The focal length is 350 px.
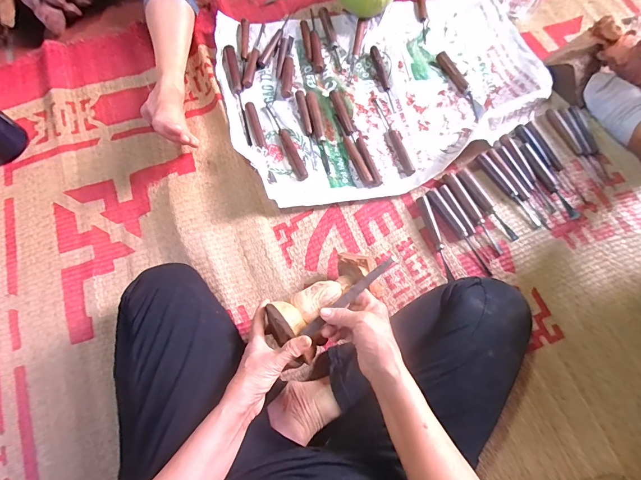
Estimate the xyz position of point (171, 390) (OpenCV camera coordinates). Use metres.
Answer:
(-0.182, 0.184, 0.427)

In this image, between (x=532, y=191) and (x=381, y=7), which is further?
(x=381, y=7)

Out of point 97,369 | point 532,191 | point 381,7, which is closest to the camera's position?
point 97,369

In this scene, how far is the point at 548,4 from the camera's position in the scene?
0.797 metres

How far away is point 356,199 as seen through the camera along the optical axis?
2.189 ft

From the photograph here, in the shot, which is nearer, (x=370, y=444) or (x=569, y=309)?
(x=370, y=444)

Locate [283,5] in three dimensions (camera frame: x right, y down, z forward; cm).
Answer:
(-8.7, -54.6, 81.3)

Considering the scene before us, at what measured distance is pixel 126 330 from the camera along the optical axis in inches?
19.06

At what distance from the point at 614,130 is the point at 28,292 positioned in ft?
3.711

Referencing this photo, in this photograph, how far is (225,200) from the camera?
0.664 metres

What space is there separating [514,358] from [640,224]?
1.379 feet

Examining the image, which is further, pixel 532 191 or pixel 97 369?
pixel 532 191

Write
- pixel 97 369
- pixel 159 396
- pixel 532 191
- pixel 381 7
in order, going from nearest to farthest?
pixel 159 396
pixel 97 369
pixel 532 191
pixel 381 7

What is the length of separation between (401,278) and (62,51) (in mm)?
885

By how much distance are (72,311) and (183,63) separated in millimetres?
522

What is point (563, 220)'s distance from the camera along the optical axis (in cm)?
65.2

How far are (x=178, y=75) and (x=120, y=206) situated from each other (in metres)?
0.283

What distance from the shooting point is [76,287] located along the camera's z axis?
0.617 metres

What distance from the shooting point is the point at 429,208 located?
2.148 ft

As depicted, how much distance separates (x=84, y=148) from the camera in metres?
0.715

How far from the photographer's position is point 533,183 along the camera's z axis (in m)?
0.662

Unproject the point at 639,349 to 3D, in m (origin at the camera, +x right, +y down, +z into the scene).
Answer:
(0.515, 0.176, 0.564)

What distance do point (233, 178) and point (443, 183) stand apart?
40.4 centimetres
